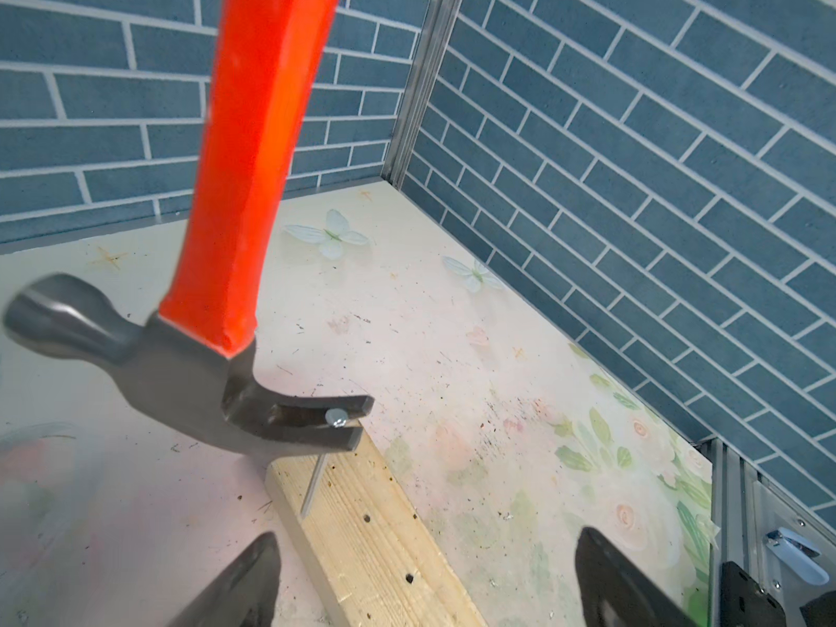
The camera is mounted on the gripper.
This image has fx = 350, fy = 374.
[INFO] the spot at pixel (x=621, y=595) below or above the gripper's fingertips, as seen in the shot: below
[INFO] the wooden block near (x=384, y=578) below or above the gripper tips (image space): below
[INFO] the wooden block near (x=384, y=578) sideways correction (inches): left 1
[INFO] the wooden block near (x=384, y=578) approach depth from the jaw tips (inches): 3
